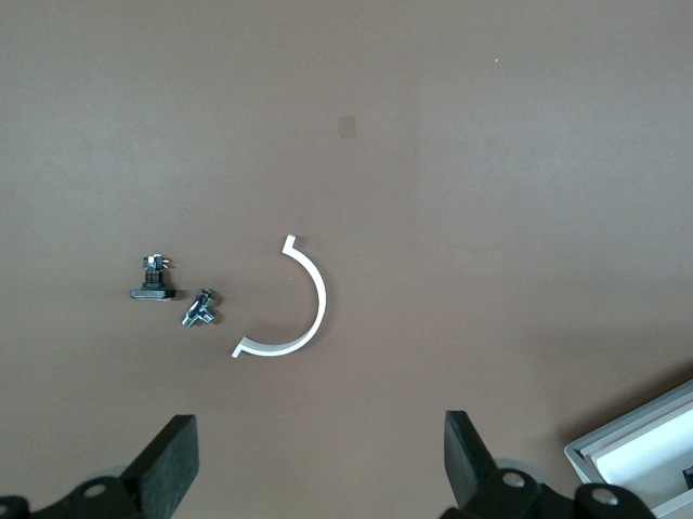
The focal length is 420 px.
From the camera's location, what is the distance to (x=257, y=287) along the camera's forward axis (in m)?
0.603

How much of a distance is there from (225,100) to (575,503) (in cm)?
58.9

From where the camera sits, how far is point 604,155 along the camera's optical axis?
1.847ft

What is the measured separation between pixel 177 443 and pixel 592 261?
0.603 m

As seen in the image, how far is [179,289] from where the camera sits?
1.989ft

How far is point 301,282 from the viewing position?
60.0cm

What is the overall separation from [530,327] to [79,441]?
0.703 meters

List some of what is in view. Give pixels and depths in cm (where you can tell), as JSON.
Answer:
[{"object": "white half-ring clip", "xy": [321, 301]}, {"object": "black bracket", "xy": [154, 279], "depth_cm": 58.8}]

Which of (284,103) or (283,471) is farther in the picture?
(283,471)

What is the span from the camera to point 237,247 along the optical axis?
1.953 ft

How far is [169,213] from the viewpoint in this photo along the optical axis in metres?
0.592

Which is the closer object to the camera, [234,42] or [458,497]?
[458,497]

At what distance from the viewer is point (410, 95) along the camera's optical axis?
0.560m

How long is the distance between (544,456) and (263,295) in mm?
484

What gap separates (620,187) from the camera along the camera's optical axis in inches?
22.38

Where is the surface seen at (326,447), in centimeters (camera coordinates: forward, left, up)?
(63.5, 3.6, -27.8)

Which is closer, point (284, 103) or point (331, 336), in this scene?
point (284, 103)

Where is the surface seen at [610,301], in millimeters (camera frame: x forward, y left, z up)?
(591, -369, -53)
